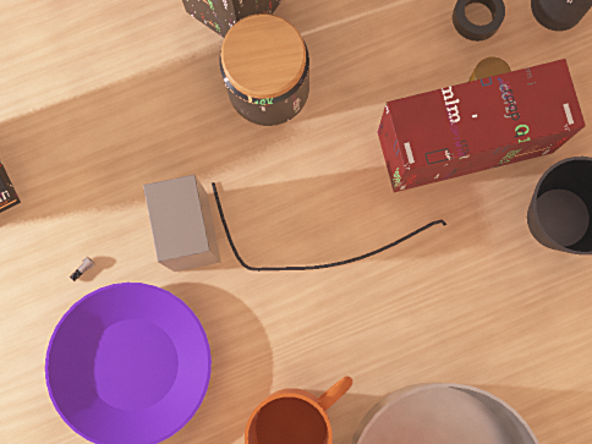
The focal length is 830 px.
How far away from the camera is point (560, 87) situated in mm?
737

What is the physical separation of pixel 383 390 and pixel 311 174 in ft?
0.737

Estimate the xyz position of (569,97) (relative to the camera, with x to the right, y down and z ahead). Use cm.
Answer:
(24.3, -11.1, 73.6)

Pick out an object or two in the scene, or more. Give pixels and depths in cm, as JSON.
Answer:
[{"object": "plate", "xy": [127, 366], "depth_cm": 80.5}, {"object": "cup", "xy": [580, 207], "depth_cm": 82.1}, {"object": "box", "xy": [478, 125], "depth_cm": 73.3}, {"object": "jar", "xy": [266, 69], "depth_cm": 75.0}]

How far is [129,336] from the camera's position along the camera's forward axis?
2.657ft

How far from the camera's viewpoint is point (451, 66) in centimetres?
85.0

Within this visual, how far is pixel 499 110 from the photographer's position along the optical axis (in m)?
0.735

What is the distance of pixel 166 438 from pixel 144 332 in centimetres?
10.5

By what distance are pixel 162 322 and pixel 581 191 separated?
1.408 ft

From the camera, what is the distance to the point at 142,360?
80.6 centimetres

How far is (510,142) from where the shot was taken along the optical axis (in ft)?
2.397

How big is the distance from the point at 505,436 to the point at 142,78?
503 mm

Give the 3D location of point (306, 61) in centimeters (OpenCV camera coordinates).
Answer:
(1.0, -14.7, 76.9)

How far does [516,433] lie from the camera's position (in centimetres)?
75.0

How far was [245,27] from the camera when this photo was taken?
75.7 centimetres
